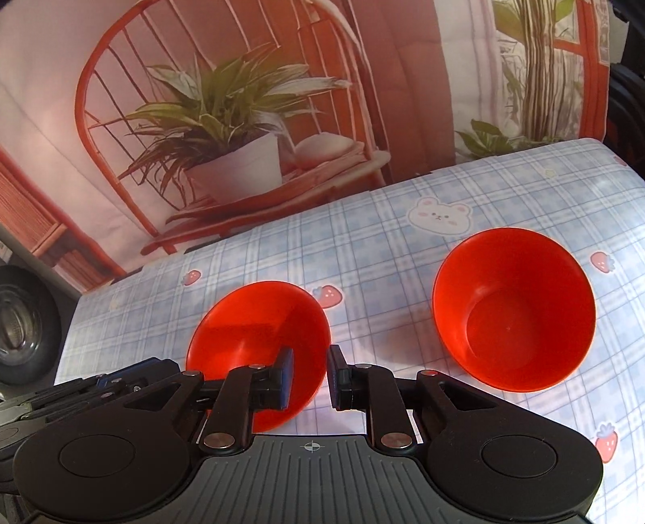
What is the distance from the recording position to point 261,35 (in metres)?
0.257

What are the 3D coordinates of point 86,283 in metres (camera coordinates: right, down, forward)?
(-0.502, 0.004, 0.539)

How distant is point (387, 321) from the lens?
9.28 inches

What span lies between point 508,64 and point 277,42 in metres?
0.329

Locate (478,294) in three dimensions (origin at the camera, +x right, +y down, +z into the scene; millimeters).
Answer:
(129, 10, 205)

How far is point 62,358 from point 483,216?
64.3 cm

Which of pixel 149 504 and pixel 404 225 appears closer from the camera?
pixel 149 504

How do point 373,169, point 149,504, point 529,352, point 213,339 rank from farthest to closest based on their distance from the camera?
1. point 373,169
2. point 213,339
3. point 529,352
4. point 149,504

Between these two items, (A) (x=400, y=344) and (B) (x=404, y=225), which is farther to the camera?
(B) (x=404, y=225)

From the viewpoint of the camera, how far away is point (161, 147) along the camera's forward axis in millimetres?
356

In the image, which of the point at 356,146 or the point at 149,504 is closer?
the point at 149,504

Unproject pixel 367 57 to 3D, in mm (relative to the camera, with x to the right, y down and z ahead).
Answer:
(72, -280, 295)

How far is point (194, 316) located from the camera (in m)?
0.315

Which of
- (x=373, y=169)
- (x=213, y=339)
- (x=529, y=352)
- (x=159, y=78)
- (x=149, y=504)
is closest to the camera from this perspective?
(x=149, y=504)

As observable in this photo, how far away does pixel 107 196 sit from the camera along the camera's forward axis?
0.402 metres

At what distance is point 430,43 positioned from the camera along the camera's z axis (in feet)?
0.899

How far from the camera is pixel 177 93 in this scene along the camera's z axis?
11.74 inches

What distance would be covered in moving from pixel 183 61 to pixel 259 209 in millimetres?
258

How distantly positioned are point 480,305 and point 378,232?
0.413 ft

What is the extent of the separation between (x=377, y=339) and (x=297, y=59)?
1.071 ft

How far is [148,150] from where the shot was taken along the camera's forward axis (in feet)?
1.164

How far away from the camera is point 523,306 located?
19.0cm

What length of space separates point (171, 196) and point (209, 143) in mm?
115
